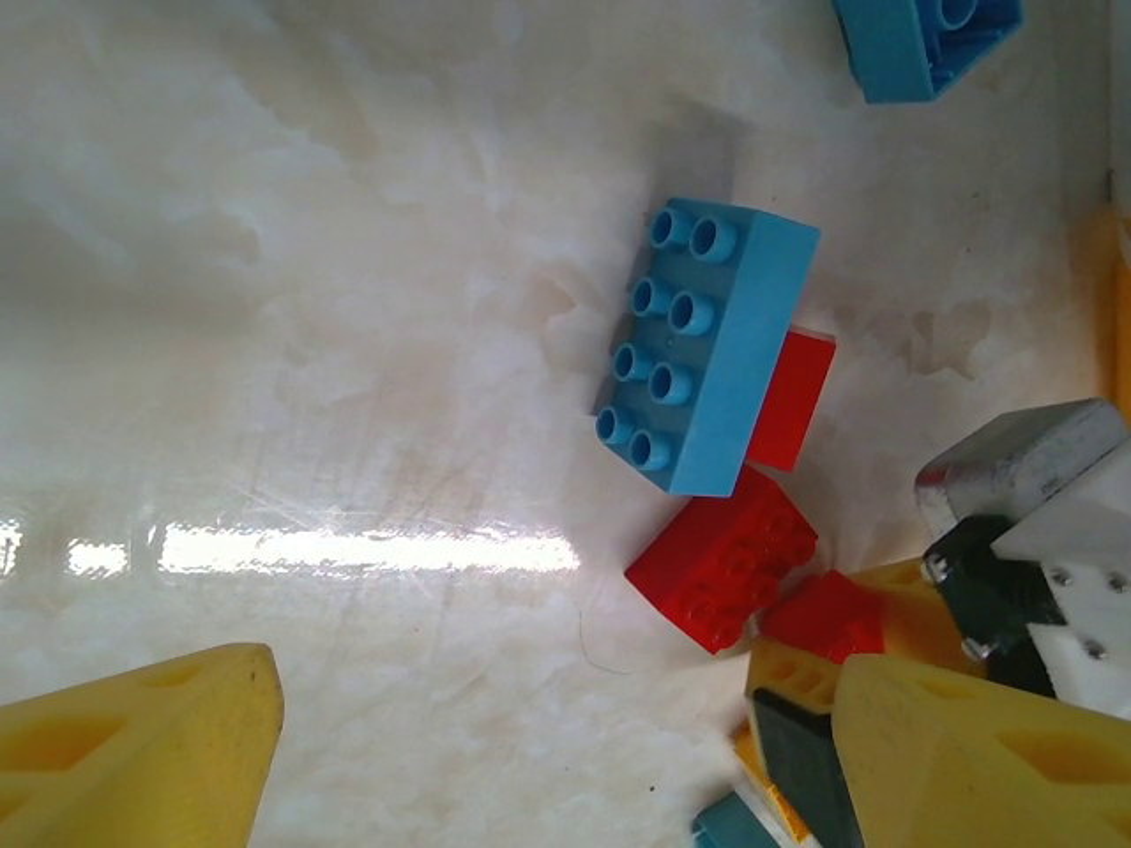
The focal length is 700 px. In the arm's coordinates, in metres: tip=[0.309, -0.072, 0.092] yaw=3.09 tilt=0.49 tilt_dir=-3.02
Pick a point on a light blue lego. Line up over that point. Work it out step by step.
Light blue lego: at (707, 345)
Spot straight below the gripper: (399, 465)
Gap right in the picture ≈ 0.061 m
Gap up in the picture ≈ 0.028 m
Picture right, in the arm's axes = (cos(yaw), sin(yaw)) = (cos(3.09), sin(3.09)) = (-0.999, 0.052)
Picture up, in the arm's axes = (-sin(yaw), cos(yaw)) = (-0.052, -0.999)
Move = gap right * picture right + gap up * picture up = 0.061 * (-0.999, 0.052) + 0.028 * (-0.052, -0.999) = (-0.062, -0.025) m
New position = tip + move = (0.309, -0.072) + (-0.062, -0.025) = (0.247, -0.097) m
Length of the move = sqrt((-0.062)^2 + (-0.025)^2) = 0.067 m
Lined up already (within 0.02 m)? 0.067 >= 0.02, so no
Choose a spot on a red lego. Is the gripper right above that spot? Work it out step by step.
Red lego: at (721, 562)
Spot straight below the gripper: (399, 465)
Gap right in the picture ≈ 0.081 m
Gap up in the picture ≈ -0.037 m
Picture right, in the arm's axes = (cos(yaw), sin(yaw)) = (cos(3.09), sin(3.09)) = (-0.999, 0.052)
Picture up, in the arm's axes = (-sin(yaw), cos(yaw)) = (-0.052, -0.999)
Move = gap right * picture right + gap up * picture up = 0.081 * (-0.999, 0.052) + (-0.037) * (-0.052, -0.999) = (-0.079, 0.041) m
New position = tip + move = (0.309, -0.072) + (-0.079, 0.041) = (0.230, -0.031) m
Length of the move = sqrt((-0.079)^2 + 0.041^2) = 0.089 m
Lined up (within 0.02 m)? 0.089 >= 0.02, so no
